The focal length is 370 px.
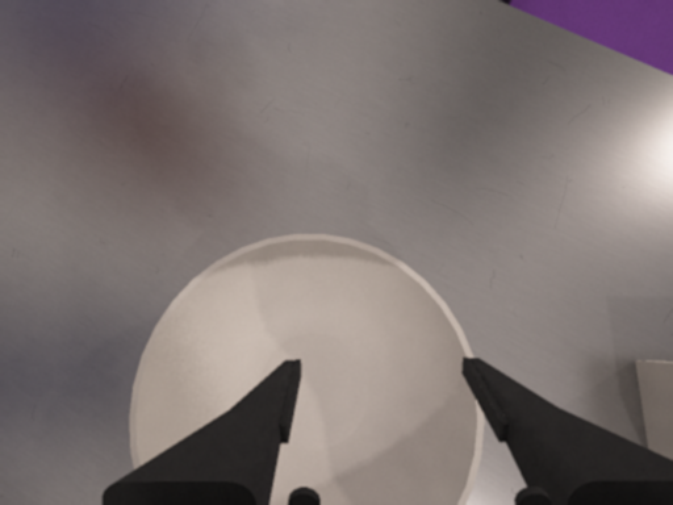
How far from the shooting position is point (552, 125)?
0.256 m

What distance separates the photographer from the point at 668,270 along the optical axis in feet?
0.762

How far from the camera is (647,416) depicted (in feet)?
0.691

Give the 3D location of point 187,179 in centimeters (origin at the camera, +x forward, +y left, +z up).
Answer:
(25.2, 10.1, 4.9)

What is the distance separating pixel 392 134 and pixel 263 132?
8.9 centimetres

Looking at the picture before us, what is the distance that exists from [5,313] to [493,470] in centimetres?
30.7

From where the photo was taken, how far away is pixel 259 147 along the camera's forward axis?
256mm

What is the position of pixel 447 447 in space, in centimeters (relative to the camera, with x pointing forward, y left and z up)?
(18.2, -5.4, -9.5)

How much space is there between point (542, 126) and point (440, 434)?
0.210 m

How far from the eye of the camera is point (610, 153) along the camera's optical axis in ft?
0.822

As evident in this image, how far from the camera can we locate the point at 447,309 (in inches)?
7.02

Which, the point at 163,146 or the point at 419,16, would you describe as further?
the point at 419,16

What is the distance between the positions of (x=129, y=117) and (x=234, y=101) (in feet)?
0.245

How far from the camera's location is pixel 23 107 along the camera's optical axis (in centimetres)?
26.7

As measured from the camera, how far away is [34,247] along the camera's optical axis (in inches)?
9.57

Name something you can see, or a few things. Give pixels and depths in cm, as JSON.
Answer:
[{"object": "bowl", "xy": [356, 367], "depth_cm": 21.9}]

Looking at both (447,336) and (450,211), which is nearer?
(447,336)

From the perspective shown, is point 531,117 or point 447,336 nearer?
point 447,336
